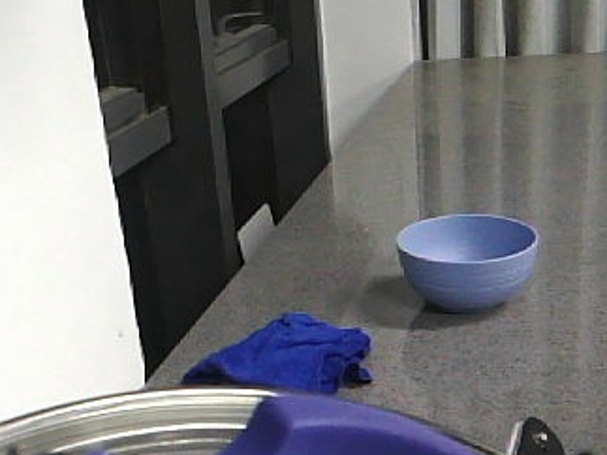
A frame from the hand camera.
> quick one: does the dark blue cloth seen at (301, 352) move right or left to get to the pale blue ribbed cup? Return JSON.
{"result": "right"}
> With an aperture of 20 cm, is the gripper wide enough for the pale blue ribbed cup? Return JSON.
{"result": true}
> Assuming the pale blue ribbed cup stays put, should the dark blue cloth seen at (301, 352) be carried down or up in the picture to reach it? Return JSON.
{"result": "up"}
